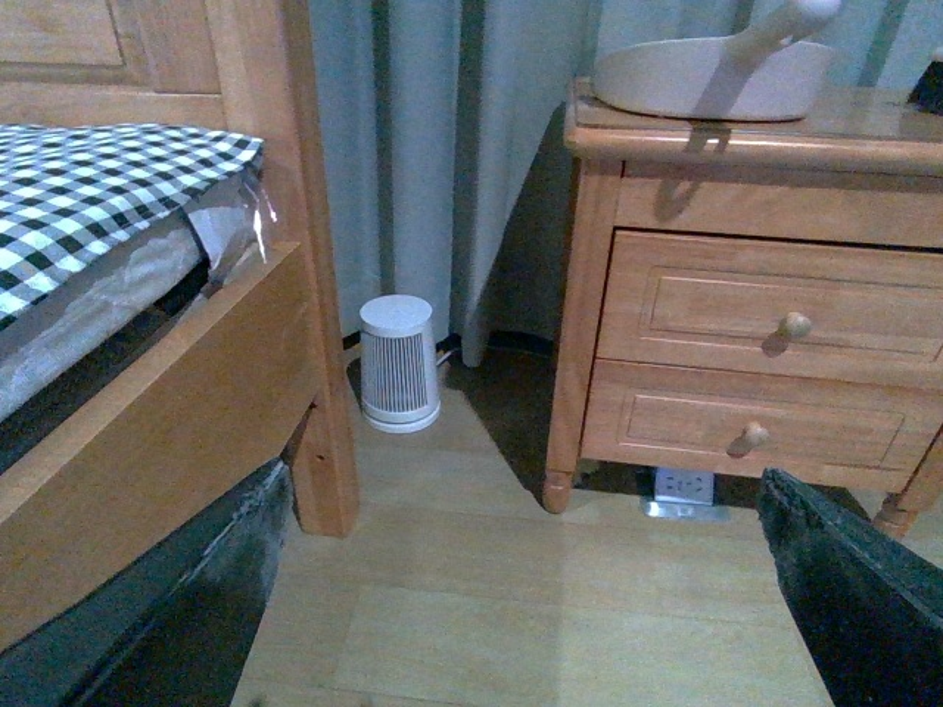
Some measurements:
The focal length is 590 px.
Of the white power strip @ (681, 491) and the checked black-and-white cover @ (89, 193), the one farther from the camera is the white power strip.
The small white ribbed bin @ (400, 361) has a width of 113 mm.
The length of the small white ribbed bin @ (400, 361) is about 215 mm.
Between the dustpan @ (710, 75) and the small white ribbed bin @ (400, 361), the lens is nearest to the dustpan.
